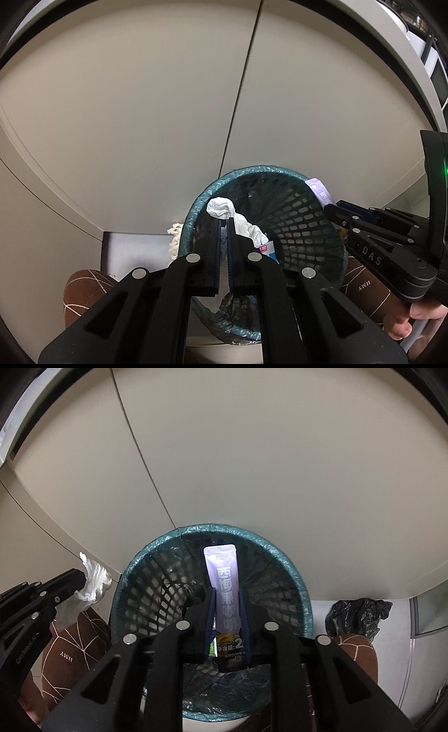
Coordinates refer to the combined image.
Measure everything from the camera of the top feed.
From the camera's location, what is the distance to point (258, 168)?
0.281 metres

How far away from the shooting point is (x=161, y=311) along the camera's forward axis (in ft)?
0.150

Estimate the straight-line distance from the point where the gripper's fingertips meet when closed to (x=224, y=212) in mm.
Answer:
13

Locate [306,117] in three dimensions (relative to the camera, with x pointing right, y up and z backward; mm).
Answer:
(113, 90, -198)

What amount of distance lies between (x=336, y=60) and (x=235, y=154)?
0.198m

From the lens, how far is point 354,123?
202 millimetres

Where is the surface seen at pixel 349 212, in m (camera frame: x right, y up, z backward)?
(0.127, -0.028, -0.136)

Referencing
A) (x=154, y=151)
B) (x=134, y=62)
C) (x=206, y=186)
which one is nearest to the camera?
(x=134, y=62)

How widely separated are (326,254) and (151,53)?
0.397 meters

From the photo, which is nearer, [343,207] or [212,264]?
[212,264]

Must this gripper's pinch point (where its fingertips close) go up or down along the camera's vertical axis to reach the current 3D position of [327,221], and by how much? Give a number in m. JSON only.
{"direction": "down", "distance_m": 0.035}

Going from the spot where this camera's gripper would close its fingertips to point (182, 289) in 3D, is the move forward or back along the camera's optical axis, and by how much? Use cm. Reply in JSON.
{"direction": "back", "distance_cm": 7.3}

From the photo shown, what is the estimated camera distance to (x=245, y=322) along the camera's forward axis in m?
0.183

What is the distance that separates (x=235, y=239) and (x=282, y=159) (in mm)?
214

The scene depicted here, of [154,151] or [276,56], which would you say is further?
[154,151]

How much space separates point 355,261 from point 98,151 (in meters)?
0.507

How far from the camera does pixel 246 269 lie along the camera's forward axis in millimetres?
75

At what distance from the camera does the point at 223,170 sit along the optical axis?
0.953 feet

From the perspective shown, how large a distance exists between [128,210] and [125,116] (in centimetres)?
30.8

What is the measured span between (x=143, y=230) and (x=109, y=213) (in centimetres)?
16.9

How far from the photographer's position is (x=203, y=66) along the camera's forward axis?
0.138 meters

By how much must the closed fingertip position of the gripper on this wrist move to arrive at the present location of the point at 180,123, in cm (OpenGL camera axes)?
(-5.1, 10.9, -6.8)

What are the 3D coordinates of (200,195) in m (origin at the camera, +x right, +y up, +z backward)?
(-0.031, -0.017, -0.248)

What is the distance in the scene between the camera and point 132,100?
15.7cm

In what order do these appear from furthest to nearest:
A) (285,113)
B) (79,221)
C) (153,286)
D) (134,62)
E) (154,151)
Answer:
(79,221), (154,151), (285,113), (134,62), (153,286)

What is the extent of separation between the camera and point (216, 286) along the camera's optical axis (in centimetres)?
6.7
